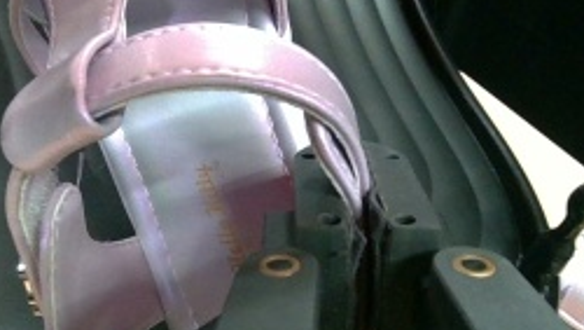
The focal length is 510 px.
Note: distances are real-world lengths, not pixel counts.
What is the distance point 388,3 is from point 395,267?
219mm

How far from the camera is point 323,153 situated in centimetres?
9.0

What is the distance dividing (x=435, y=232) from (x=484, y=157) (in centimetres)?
19.5

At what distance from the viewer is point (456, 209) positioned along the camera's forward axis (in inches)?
9.88

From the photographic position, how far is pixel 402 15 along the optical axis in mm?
271

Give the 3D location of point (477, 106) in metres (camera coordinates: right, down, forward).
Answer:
(0.095, -0.030, 0.258)

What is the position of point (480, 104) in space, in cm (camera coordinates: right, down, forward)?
(9.7, -3.1, 25.9)

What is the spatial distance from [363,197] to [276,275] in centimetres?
2.7

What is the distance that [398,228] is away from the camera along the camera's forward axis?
81 mm

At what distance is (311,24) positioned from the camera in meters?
0.257

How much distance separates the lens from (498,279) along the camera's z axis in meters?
0.069

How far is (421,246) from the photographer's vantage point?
8.1cm

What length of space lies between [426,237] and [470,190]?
0.187 m

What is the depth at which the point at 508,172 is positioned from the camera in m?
0.256
